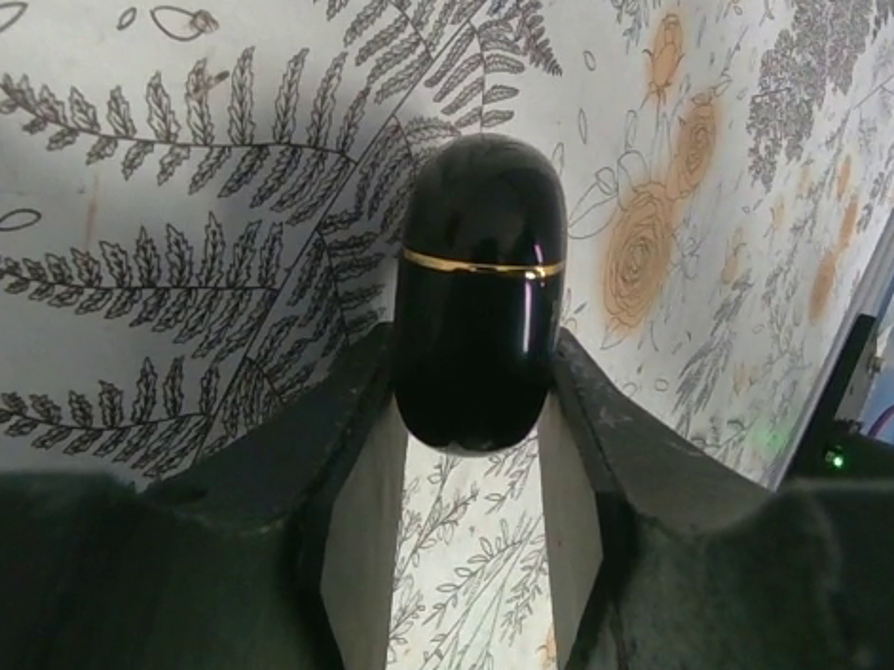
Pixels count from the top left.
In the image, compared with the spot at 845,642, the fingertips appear higher.
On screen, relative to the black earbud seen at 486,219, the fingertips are lower.
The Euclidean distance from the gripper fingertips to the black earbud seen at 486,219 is 2.1 in.
